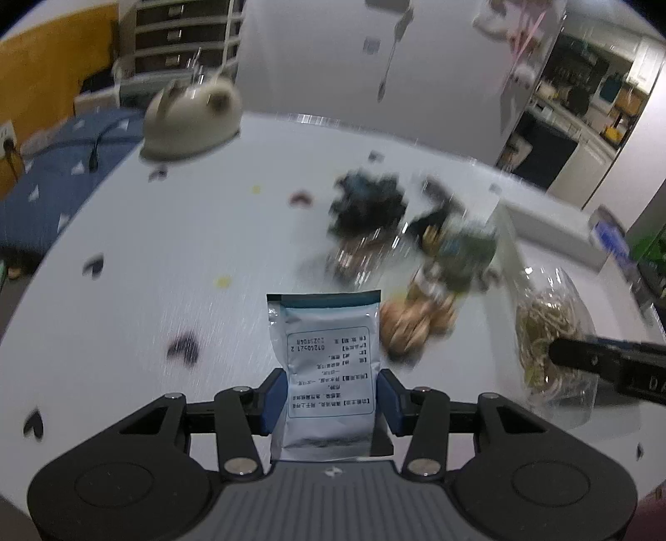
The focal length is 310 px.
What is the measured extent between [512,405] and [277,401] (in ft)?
0.284

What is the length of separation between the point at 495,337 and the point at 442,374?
0.308ft

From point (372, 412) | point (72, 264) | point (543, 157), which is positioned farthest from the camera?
point (543, 157)

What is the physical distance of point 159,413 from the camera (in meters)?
0.083

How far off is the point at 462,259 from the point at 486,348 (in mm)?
102

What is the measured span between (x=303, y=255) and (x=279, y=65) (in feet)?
3.360

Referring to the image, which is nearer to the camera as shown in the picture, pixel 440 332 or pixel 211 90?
pixel 440 332

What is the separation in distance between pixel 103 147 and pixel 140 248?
54.0cm

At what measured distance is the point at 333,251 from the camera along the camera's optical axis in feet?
1.083

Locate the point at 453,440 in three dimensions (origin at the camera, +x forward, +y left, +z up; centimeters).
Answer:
(24.2, -10.8, -12.1)

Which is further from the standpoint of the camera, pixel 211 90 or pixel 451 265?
pixel 211 90

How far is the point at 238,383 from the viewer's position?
0.239 meters

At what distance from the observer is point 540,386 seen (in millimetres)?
191

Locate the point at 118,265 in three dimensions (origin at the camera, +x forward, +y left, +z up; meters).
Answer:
(0.278, 0.232, 0.042)

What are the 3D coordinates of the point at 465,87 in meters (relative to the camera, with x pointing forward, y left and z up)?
(0.902, -0.515, 0.838)

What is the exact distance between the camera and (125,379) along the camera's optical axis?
8.53 inches

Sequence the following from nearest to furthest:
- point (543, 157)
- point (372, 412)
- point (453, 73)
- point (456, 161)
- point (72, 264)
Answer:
point (372, 412), point (72, 264), point (456, 161), point (453, 73), point (543, 157)

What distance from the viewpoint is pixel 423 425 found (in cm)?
8.0

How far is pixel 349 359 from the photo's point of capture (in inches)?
5.87

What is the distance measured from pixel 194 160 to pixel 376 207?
0.295 meters

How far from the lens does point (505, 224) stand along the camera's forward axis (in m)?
0.377

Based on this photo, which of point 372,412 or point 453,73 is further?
point 453,73

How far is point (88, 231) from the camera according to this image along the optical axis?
29.4 cm
